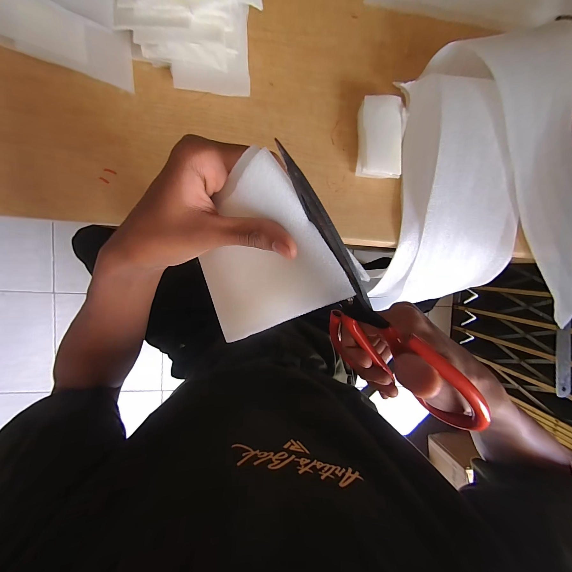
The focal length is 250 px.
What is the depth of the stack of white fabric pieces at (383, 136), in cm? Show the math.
Edges: (382, 95), (379, 178)
Actual span across the view ≈ 11.0 cm
Span in pixels = sqrt((382 - 379)^2 + (178 - 95)^2) = 83 px
Depth = focal length * actual span / span in pixels = 250 * 11.0 / 83 = 33.1 cm
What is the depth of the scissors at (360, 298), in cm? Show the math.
Edges: (277, 146), (490, 415)
Actual span across the view ≈ 23.6 cm
Span in pixels = sqrt((490 - 277)^2 + (415 - 146)^2) = 343 px
Depth = focal length * actual span / span in pixels = 250 * 23.6 / 343 = 17.2 cm
